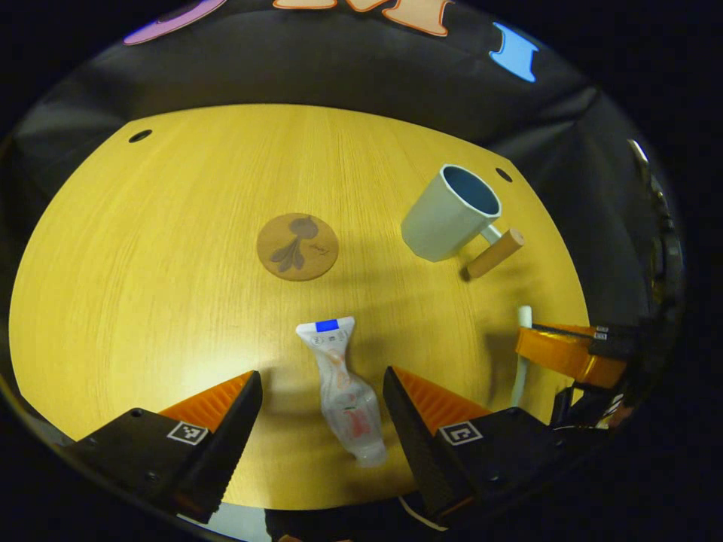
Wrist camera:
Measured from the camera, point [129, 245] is 18cm away.
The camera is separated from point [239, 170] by 27cm.
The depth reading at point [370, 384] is 19cm.
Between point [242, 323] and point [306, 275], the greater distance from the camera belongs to point [306, 275].
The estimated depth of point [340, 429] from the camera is 14cm.
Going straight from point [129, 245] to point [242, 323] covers 18cm.
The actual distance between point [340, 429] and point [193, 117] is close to 64cm.
